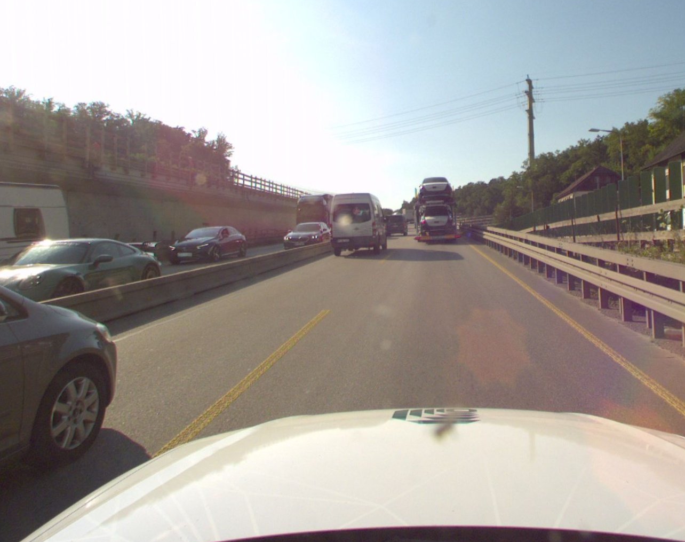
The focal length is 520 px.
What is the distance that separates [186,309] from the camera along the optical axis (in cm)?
970

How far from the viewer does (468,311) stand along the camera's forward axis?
810 cm

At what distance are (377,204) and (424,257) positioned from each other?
202 inches

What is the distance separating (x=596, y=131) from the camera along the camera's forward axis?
3002 centimetres

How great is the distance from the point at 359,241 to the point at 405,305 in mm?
12099

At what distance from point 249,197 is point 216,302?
121 feet

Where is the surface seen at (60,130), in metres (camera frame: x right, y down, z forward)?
(-11.27, -5.77, 22.84)

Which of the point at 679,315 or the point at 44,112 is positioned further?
the point at 44,112

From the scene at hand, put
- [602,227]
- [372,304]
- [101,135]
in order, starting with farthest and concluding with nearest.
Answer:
[101,135] → [602,227] → [372,304]

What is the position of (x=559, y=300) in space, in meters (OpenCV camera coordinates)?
(3.80, 0.53, 8.63)

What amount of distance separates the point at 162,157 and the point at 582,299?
89.9 ft

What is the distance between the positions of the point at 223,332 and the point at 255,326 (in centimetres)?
53

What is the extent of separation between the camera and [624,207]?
10761 millimetres

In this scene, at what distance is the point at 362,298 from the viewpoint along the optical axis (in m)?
10.0

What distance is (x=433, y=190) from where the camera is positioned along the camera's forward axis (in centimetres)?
2739

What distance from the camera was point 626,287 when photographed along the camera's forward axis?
259 inches

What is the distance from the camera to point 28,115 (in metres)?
21.2

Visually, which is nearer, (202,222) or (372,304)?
(372,304)

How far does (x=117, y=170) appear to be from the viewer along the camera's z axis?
2710 cm

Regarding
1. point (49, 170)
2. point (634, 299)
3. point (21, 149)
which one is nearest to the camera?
point (634, 299)

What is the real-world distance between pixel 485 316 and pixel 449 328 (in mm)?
897

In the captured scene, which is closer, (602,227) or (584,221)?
(584,221)

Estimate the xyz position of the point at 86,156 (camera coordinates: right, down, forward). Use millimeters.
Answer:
(-11028, -5095, 24614)
